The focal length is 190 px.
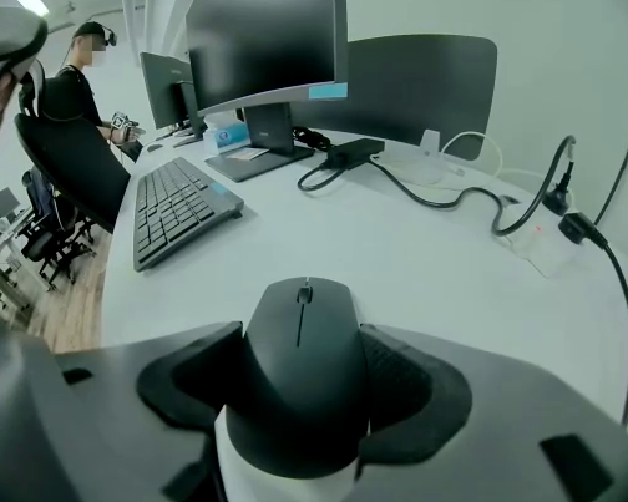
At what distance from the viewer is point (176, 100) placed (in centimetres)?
56.1

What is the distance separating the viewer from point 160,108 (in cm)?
49.0

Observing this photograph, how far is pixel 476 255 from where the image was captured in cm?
14.8

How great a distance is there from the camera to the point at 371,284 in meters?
0.138

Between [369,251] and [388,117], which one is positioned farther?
[388,117]

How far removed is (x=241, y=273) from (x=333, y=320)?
8.6 centimetres

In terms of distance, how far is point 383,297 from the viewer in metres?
0.130

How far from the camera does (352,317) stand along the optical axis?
0.117 meters

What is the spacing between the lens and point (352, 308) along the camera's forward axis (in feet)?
0.406

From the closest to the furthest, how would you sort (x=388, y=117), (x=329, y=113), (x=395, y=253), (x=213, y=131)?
(x=395, y=253)
(x=388, y=117)
(x=213, y=131)
(x=329, y=113)

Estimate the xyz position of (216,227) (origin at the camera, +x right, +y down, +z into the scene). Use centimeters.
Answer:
(-11.3, -2.7, 20.0)

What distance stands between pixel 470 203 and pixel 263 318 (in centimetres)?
28.1

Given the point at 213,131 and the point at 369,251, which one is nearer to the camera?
the point at 369,251

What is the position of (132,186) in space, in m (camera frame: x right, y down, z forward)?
(-0.486, -0.167, 0.360)

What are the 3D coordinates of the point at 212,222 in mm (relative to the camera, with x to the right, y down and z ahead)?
(-106, -29, 179)

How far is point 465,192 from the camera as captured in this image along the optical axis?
23.0 cm

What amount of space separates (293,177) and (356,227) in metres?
0.158

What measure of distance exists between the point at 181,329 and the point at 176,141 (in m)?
1.291

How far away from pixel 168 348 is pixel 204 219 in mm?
147

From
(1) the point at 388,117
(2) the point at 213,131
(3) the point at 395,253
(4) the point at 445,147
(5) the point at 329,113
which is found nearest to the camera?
(3) the point at 395,253

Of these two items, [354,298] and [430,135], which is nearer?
[354,298]

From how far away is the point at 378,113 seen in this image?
365mm

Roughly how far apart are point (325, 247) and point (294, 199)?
0.316ft
